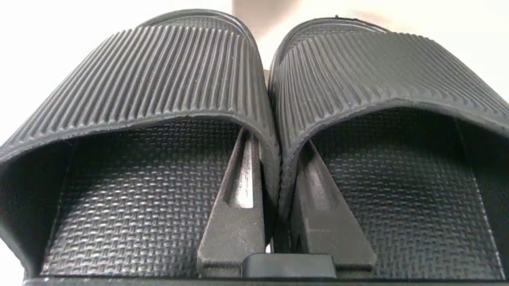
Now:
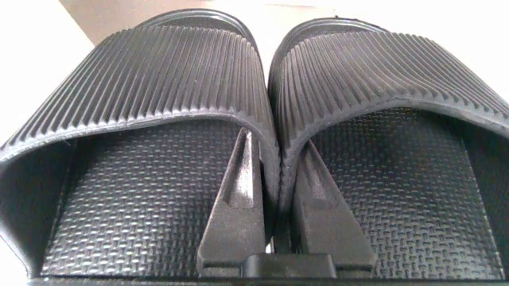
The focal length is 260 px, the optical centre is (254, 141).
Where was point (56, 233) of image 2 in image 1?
moved
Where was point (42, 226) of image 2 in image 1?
on the gripper
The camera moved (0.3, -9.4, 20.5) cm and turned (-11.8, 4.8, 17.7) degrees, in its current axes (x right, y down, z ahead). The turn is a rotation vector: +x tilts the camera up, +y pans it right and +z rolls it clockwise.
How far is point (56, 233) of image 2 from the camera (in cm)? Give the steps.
Same point in image 1: it moved, so can't triangulate
Estimated depth ≈ 10.2 cm
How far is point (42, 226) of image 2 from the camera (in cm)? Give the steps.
Same point in image 1: it moves with the camera, so can't triangulate
Estimated depth ≈ 9.7 cm
